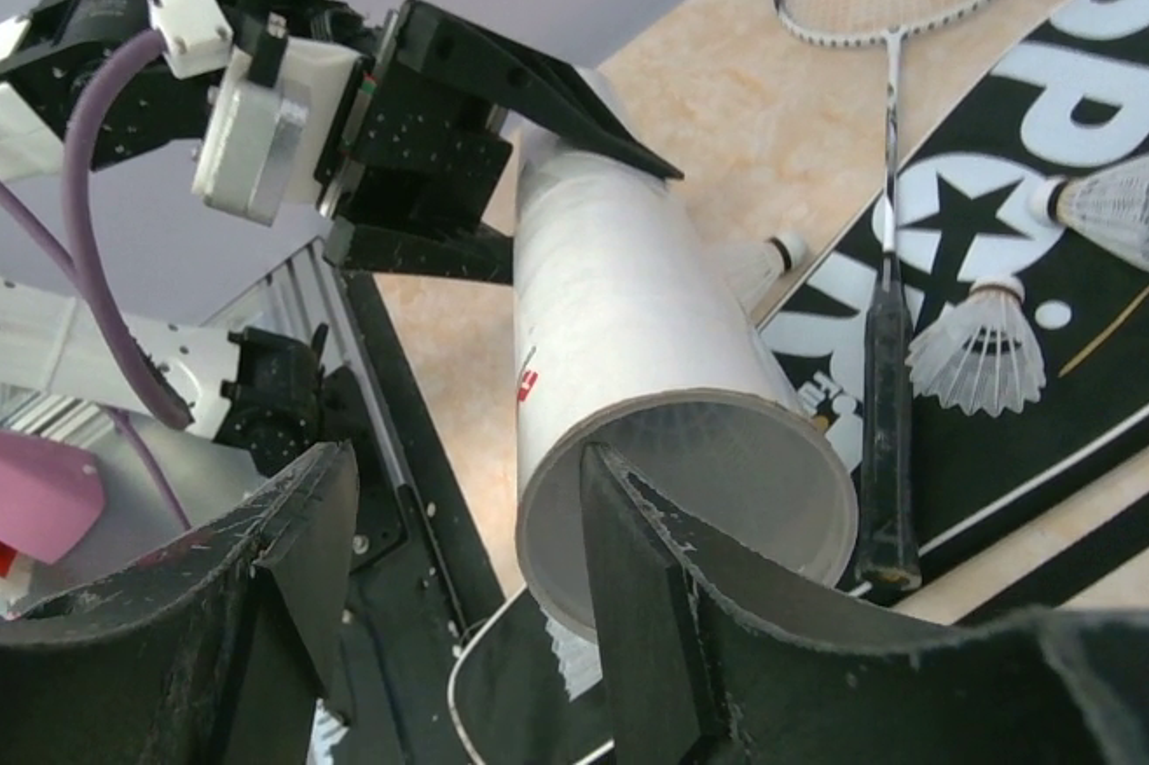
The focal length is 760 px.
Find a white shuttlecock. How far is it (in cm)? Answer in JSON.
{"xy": [978, 353], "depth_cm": 40.2}
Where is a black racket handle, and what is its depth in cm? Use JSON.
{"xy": [886, 502], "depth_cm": 38.8}
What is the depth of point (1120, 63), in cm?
46.3
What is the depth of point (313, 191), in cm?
29.0
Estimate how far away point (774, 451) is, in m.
0.17
